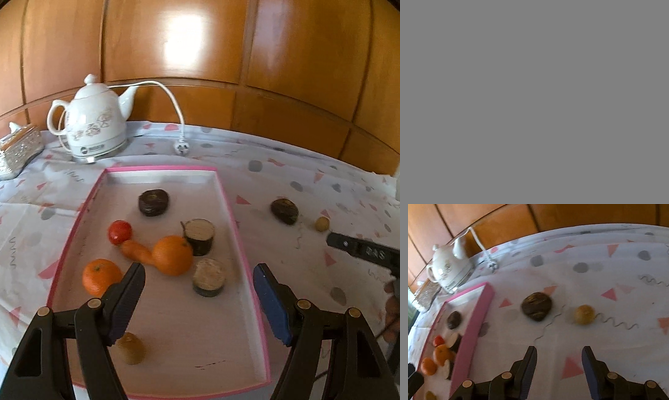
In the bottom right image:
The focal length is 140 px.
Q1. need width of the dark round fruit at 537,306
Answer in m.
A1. About 0.041 meters

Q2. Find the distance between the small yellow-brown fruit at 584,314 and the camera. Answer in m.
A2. About 0.161 meters

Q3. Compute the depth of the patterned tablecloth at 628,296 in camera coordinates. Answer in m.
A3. About 0.186 meters

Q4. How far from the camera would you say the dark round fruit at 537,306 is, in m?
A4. About 0.187 meters

